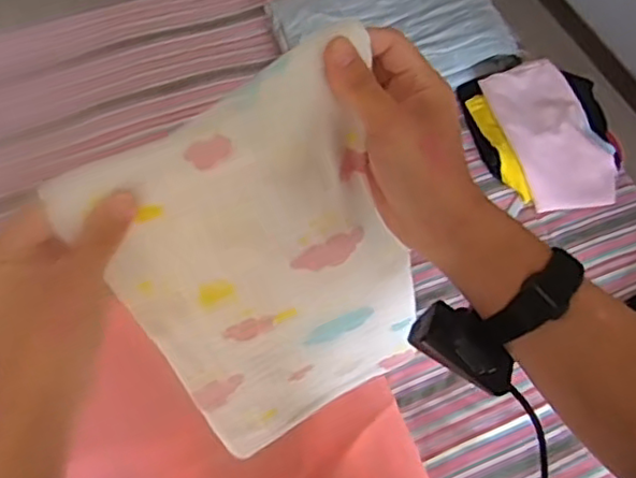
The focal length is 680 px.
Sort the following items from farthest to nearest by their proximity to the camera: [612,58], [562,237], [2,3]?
[2,3] > [612,58] > [562,237]

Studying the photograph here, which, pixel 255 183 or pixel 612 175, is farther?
pixel 612 175

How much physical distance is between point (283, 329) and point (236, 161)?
18.2cm

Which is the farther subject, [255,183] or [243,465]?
[243,465]

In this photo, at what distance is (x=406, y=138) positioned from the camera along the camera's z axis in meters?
0.380

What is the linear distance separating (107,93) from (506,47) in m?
0.870

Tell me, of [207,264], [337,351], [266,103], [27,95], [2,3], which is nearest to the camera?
[266,103]

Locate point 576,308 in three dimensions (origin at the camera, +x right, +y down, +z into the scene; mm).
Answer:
(149, 40, 391)

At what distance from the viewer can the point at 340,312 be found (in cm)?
55.3

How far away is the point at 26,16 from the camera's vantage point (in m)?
2.345

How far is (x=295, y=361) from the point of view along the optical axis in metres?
0.582

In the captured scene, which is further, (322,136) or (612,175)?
(612,175)

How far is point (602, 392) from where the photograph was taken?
38.5 cm

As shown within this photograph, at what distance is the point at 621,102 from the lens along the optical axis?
6.695ft

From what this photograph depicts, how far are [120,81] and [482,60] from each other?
31.34 inches

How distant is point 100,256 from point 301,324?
0.209 m

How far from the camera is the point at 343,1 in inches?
57.35

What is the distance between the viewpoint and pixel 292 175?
416 millimetres

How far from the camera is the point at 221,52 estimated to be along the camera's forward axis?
150.1 cm

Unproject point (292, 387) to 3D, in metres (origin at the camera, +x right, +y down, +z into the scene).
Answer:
(-0.023, 0.133, 0.607)

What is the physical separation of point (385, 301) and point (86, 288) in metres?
0.288

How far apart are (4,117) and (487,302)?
51.89 inches

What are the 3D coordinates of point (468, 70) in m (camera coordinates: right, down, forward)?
(0.326, -0.364, 1.462)
